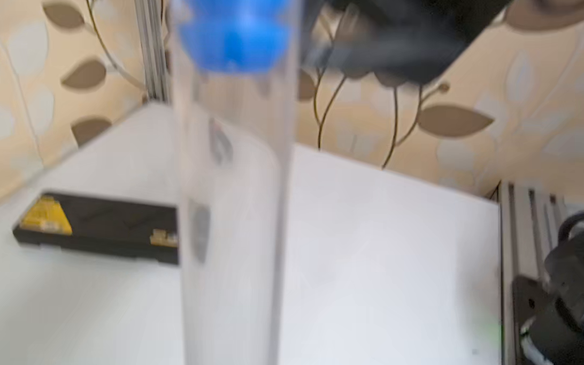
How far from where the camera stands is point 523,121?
63.7cm

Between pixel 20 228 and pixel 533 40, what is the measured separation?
751 millimetres

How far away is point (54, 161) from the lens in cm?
61.4

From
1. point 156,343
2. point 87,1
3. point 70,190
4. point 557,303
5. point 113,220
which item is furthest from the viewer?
point 87,1

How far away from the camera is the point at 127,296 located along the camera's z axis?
1.338ft

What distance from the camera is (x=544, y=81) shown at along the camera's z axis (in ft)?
1.973

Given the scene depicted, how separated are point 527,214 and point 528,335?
249mm

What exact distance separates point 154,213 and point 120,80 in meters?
0.393

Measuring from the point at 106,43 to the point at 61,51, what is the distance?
0.349ft

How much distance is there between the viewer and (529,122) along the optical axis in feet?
2.080

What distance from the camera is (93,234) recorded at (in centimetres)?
44.3

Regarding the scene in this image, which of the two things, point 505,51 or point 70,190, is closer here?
point 70,190

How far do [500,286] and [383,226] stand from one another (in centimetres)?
15.8

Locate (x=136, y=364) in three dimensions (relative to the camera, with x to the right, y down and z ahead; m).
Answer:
(-0.167, 0.182, 0.347)

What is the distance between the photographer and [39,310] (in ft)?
1.228

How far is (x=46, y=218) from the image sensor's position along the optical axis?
1.485 ft

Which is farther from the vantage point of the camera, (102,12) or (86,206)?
(102,12)

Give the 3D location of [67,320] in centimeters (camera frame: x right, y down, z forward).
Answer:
(-26.3, 15.1, 37.1)

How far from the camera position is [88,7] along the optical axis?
62.4 cm

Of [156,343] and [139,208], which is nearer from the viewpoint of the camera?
[156,343]

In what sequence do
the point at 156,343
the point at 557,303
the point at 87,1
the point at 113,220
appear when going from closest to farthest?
the point at 156,343 → the point at 557,303 → the point at 113,220 → the point at 87,1

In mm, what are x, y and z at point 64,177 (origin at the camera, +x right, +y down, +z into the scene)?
(-391, -8, 561)

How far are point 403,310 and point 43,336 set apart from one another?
1.391ft
